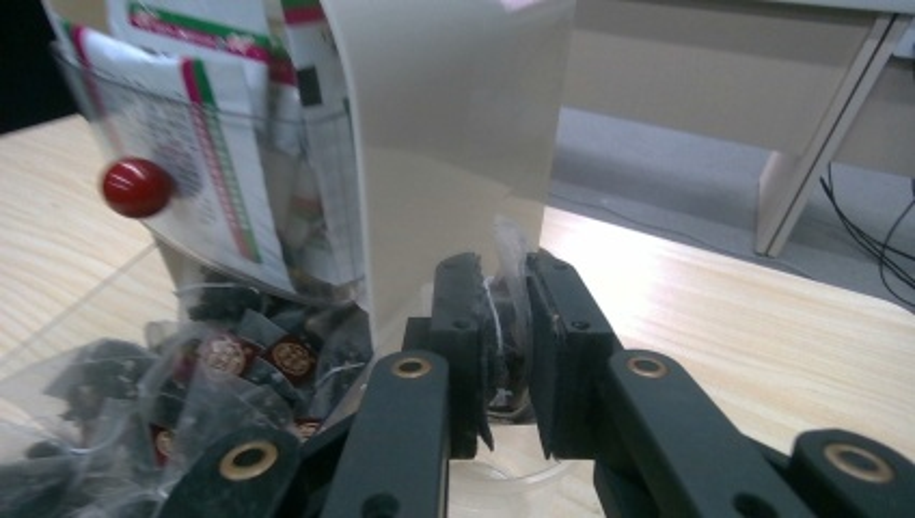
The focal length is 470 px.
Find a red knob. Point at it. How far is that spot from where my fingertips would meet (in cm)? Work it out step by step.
Where the fingertips would meet: pixel (493, 286), depth: about 11.2 cm
Red knob: pixel (137, 186), depth: about 12.9 cm
Forward = object depth - fingertip depth = 12.9 - 11.2 = 1.7 cm
Right of the fingertips: about -9.8 cm
Down from the fingertips: about -2.7 cm
Total distance = sqrt(forward^2 + right^2 + down^2) = sqrt(1.7^2 + (-9.8)^2 + (-2.7)^2) = 10.3 cm
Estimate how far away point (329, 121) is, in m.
0.116
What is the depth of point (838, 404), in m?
0.249
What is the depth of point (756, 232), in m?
1.555
